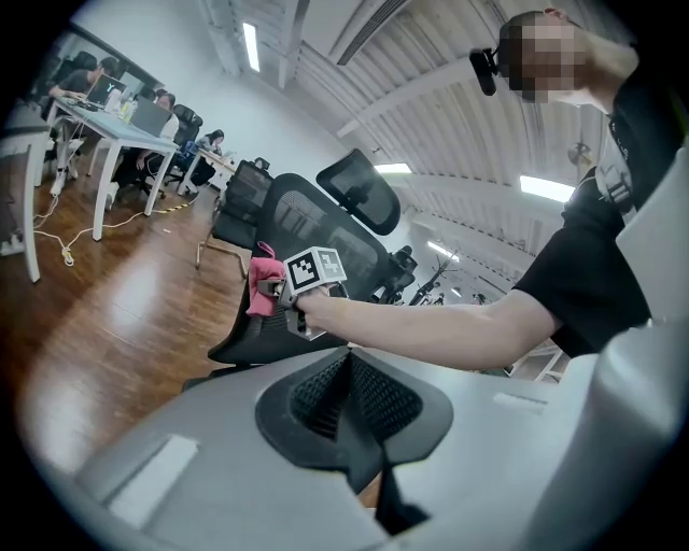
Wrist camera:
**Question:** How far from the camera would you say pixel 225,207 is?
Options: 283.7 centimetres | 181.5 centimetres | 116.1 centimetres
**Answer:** 116.1 centimetres

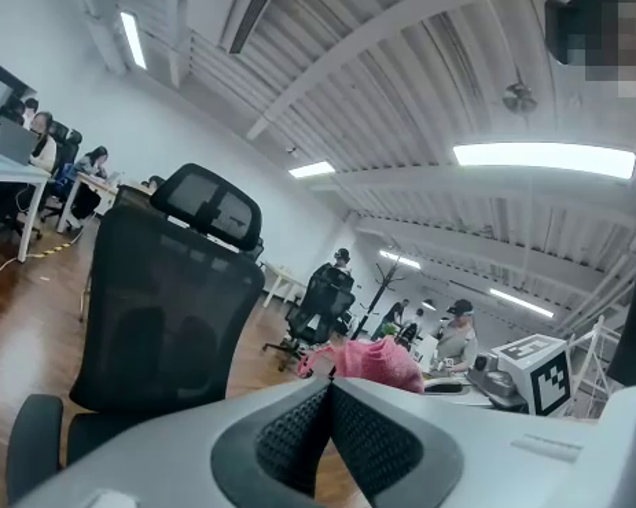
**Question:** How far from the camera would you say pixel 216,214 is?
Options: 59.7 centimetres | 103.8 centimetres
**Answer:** 59.7 centimetres

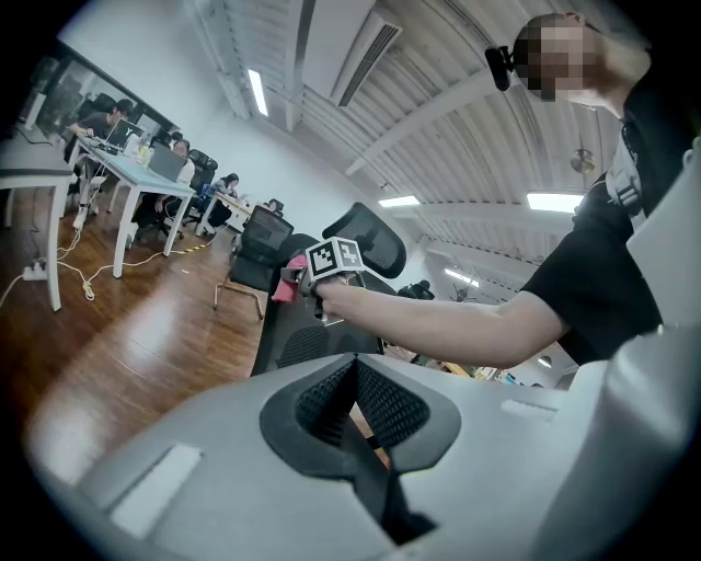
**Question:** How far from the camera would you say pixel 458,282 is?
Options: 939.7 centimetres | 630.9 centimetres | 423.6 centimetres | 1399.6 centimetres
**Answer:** 423.6 centimetres

